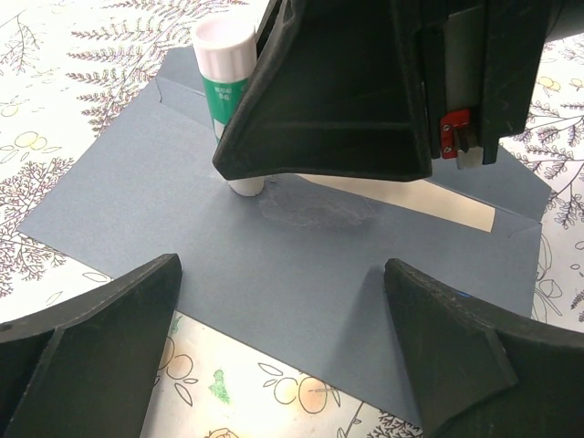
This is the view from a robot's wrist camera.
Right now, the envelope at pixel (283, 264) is 7mm from the gripper tips.
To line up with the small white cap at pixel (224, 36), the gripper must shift left.
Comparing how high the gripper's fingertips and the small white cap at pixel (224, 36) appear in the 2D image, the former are lower.
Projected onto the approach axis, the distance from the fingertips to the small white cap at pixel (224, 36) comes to 29mm.
